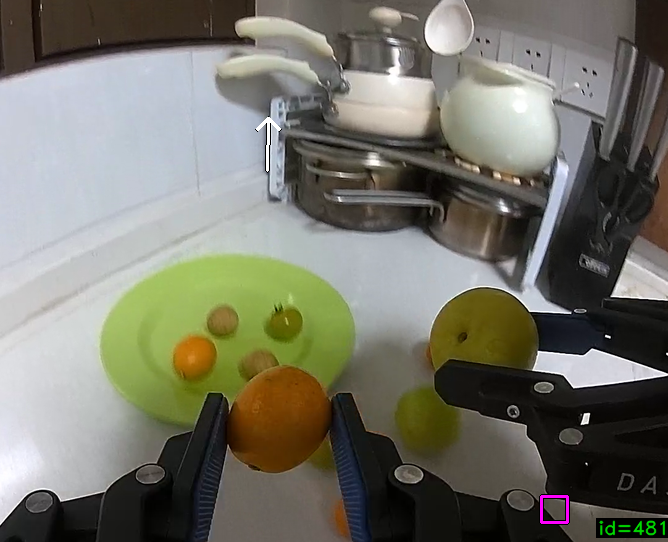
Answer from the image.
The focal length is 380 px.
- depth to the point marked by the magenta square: 7.9 inches
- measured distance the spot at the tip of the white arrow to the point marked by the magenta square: 23.5 inches
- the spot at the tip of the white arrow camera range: 21.8 inches
